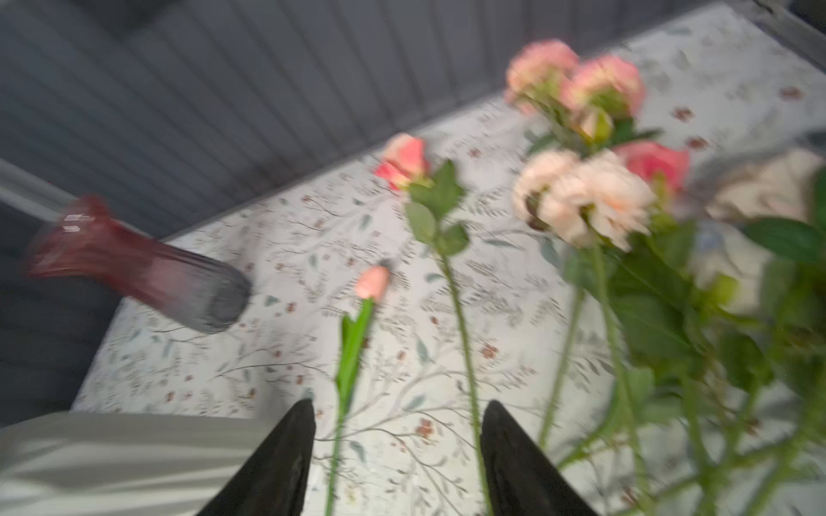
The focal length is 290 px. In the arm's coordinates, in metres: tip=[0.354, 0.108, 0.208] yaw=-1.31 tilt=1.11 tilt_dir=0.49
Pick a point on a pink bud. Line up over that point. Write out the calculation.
Pink bud: at (371, 285)
Where the gripper would land: (494, 442)
Gap right in the image ≈ -0.107 m
Gap up in the image ≈ 0.147 m
Image right, in the arm's axes = (cos(yaw), sin(yaw)) = (cos(-1.31), sin(-1.31)) = (0.258, -0.966)
Image up, in the arm's axes = (-sin(yaw), cos(yaw)) = (0.966, 0.258)
Move = gap right * image right + gap up * image up = -0.107 * (0.258, -0.966) + 0.147 * (0.966, 0.258) = (0.114, 0.141) m
New position = tip + move = (0.354, 0.108) + (0.114, 0.141) = (0.468, 0.249) m
Length of the move = sqrt(0.114^2 + 0.141^2) = 0.181 m
Lined up before the move (within 0.02 m)? 0.181 >= 0.02, so no
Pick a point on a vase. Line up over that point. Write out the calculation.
Vase: at (196, 289)
Where the gripper would land: (494, 442)
Gap right in the image ≈ -0.349 m
Gap up in the image ≈ 0.173 m
Image right, in the arm's axes = (cos(yaw), sin(yaw)) = (cos(-1.31), sin(-1.31)) = (0.258, -0.966)
Image up, in the arm's axes = (-sin(yaw), cos(yaw)) = (0.966, 0.258)
Move = gap right * image right + gap up * image up = -0.349 * (0.258, -0.966) + 0.173 * (0.966, 0.258) = (0.077, 0.382) m
New position = tip + move = (0.354, 0.108) + (0.077, 0.382) = (0.431, 0.490) m
Length of the move = sqrt(0.077^2 + 0.382^2) = 0.390 m
Lined up before the move (within 0.02 m)? 0.390 >= 0.02, so no
